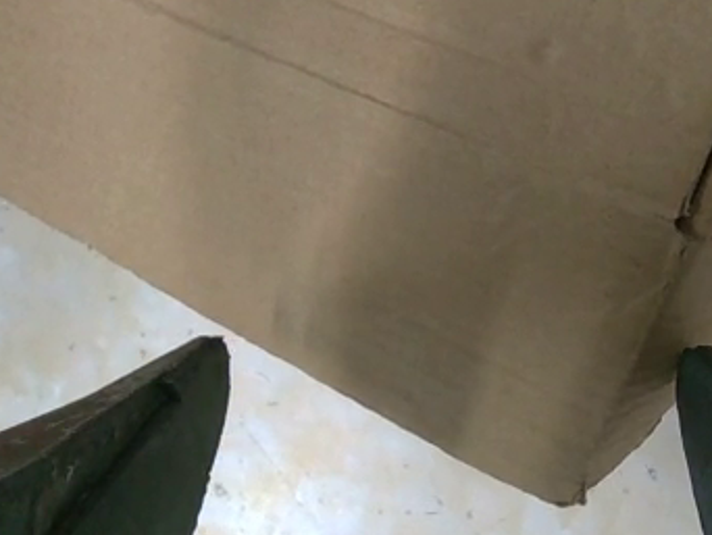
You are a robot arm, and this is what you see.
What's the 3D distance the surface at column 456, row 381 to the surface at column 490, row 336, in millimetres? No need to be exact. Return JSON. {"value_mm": 12}
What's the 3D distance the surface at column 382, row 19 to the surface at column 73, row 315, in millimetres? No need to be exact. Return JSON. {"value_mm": 186}
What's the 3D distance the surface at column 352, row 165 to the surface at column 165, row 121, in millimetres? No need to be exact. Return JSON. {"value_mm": 44}
